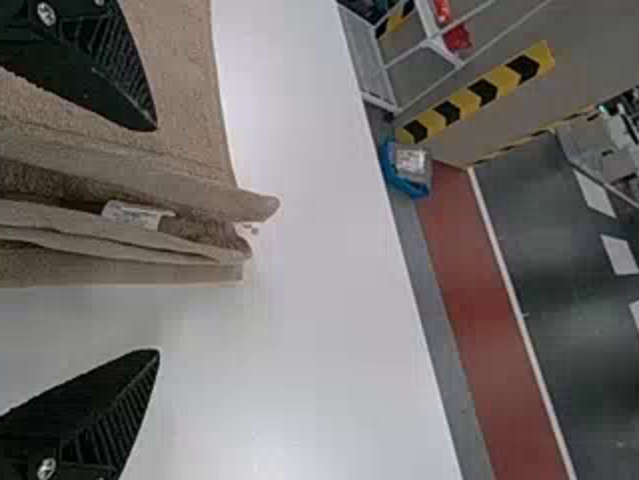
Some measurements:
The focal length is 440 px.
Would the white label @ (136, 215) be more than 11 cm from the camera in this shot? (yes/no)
yes
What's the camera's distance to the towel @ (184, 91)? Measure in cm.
26.6 cm
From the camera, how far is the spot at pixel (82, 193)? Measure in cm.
20.3 cm
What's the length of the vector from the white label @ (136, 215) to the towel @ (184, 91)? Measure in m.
0.099 m
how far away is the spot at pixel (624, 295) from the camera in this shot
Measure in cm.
541.4 cm
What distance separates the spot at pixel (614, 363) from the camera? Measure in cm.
396.4 cm
